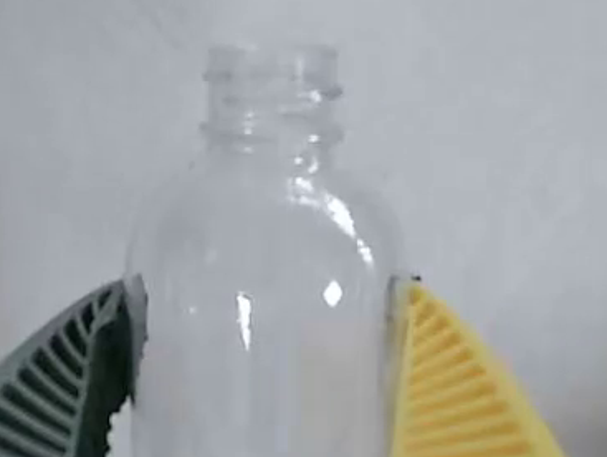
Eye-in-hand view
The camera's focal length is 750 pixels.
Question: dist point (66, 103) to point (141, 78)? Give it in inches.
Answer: Approximately 1.0 in.

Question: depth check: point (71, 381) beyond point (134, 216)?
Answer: Nope.

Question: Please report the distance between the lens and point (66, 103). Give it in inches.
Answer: Approximately 9.4 in.

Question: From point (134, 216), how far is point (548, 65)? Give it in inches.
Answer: Approximately 5.8 in.

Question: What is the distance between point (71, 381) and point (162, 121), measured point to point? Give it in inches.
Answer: Approximately 5.7 in.

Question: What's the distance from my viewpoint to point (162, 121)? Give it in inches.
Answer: Approximately 9.5 in.

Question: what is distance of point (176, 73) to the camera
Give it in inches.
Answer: Approximately 9.5 in.

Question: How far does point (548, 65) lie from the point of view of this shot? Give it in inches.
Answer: Approximately 10.2 in.

